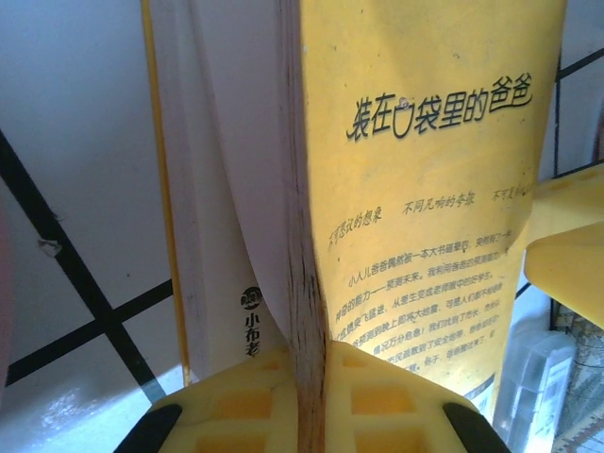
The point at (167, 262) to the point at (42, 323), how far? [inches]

1.1 inches

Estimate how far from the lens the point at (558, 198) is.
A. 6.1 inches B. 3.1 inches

A.

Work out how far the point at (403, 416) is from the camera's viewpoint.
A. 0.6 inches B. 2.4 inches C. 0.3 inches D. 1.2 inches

B.

